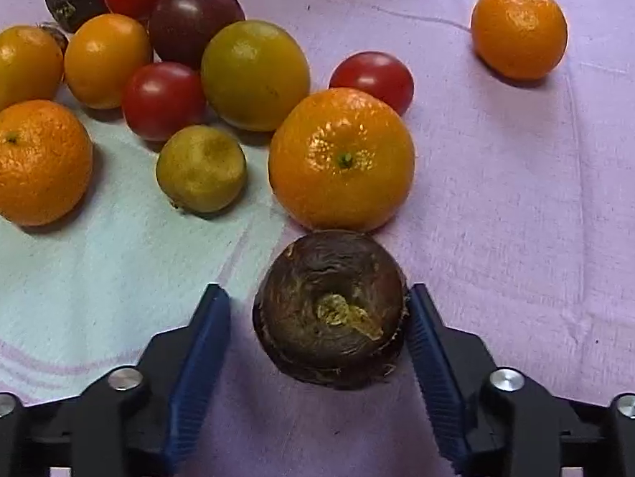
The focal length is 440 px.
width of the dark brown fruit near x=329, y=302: 38 millimeters
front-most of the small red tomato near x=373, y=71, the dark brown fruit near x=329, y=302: The dark brown fruit
